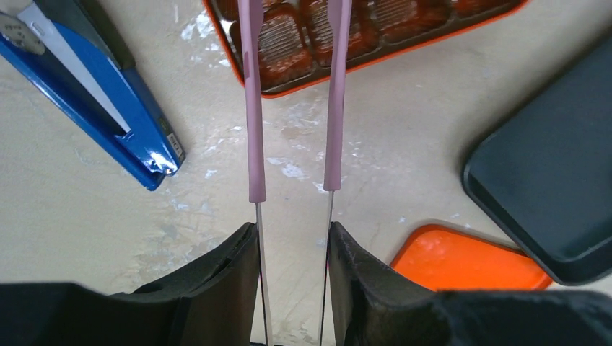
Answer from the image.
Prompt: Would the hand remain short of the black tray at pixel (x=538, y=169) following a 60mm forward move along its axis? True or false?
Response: True.

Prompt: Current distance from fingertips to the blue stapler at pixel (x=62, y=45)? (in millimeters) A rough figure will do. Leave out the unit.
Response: 200

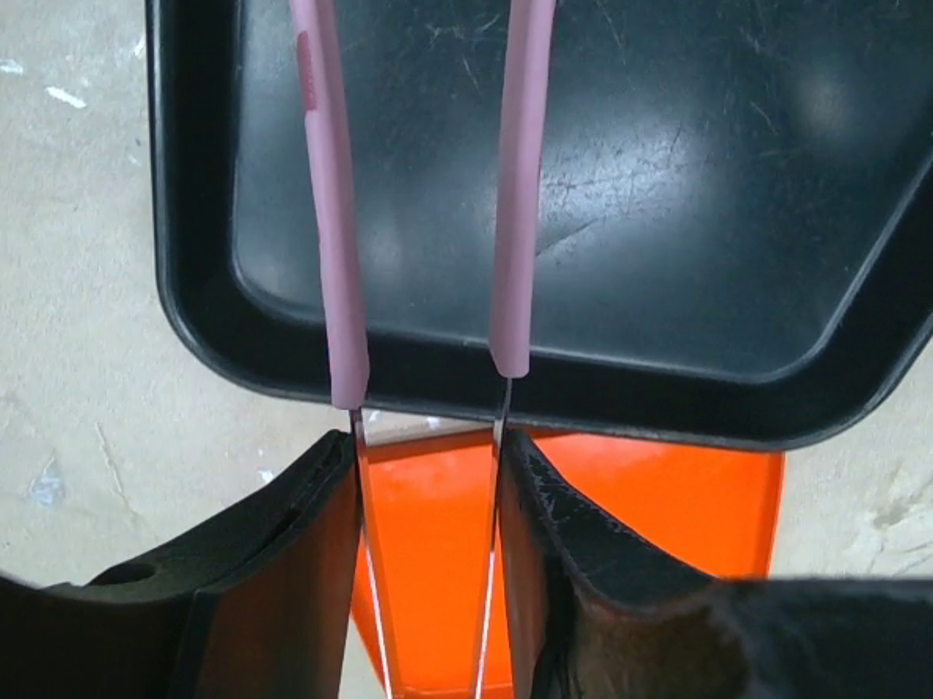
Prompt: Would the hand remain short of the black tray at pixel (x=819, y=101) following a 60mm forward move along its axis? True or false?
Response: True.

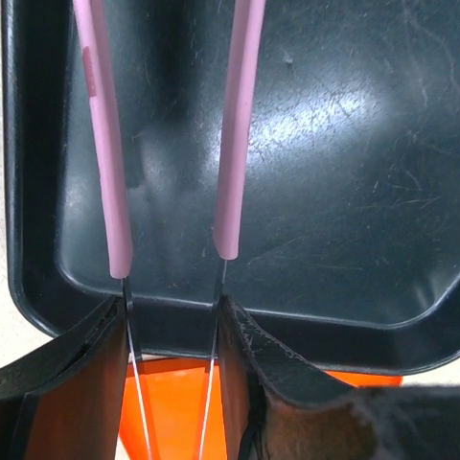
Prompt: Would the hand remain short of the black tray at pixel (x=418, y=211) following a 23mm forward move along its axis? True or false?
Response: True.

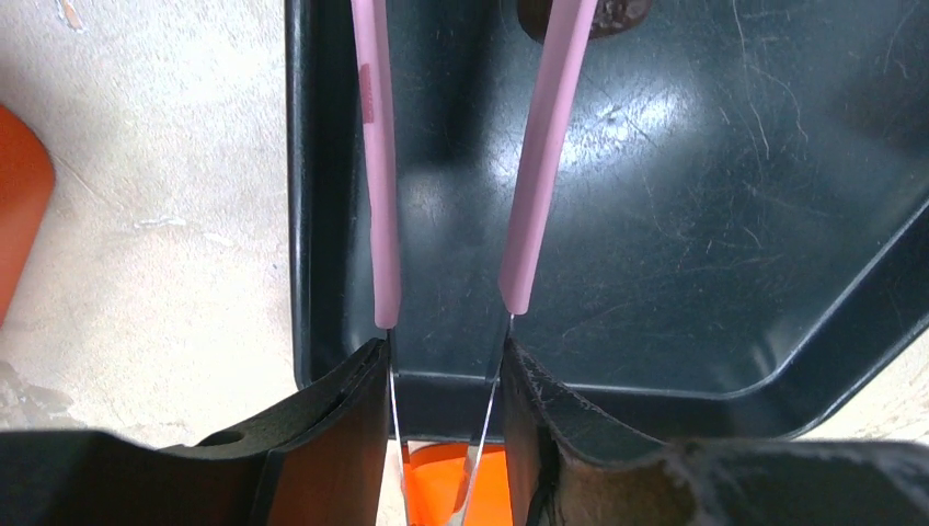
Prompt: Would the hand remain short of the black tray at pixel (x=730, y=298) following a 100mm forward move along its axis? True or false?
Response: False.

